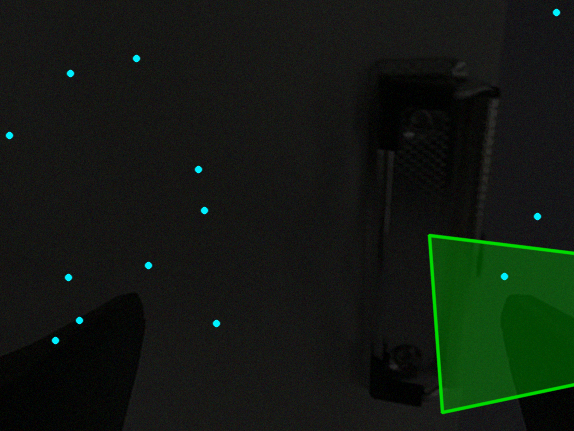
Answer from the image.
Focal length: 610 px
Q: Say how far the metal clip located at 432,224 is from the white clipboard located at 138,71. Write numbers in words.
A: Eight centimetres
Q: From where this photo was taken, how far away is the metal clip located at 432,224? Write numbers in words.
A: Fifteen centimetres
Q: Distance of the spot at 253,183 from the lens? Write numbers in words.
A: Fifteen centimetres
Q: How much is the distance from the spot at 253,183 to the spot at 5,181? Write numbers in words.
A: Six centimetres
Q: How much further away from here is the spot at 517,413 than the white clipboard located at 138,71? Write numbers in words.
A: Eighteen centimetres
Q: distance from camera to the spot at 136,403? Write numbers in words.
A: Eighteen centimetres
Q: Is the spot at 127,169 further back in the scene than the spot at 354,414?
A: No
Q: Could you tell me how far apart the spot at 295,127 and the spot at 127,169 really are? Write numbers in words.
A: Four centimetres
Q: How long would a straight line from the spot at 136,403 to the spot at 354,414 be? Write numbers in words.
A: Seven centimetres
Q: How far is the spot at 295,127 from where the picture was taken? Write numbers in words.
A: Fourteen centimetres
